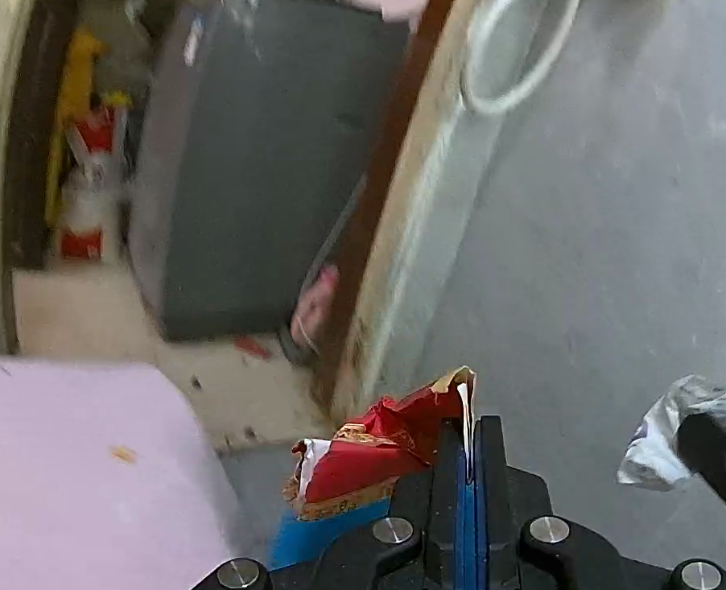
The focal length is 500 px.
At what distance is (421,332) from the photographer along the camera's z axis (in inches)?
39.45

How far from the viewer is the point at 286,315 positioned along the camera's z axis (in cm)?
131.3

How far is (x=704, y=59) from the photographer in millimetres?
505

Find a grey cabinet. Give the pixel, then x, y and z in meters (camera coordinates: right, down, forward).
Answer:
(266,150), at (-0.223, -0.319, 1.062)

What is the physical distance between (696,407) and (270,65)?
1031 millimetres

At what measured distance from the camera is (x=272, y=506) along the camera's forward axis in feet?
2.74

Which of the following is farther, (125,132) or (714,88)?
(125,132)

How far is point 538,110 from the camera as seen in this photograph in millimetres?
764

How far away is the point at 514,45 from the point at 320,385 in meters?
0.81

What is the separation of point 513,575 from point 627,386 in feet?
2.19

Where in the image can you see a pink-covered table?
(1, 504)

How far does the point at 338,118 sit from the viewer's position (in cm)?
111.5

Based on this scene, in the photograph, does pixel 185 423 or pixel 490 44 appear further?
pixel 490 44

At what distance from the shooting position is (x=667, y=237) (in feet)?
1.88

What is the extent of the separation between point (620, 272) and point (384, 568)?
0.68 m

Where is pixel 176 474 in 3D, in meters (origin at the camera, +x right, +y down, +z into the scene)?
(-0.099, 0.090, 0.231)

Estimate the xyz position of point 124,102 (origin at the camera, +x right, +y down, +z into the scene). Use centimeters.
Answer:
(-78.8, -59.9, 136.6)

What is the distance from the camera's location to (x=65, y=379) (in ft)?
0.86

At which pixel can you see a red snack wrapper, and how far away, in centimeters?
(371, 455), 12.6 centimeters

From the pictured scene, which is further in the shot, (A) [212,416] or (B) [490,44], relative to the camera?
(A) [212,416]
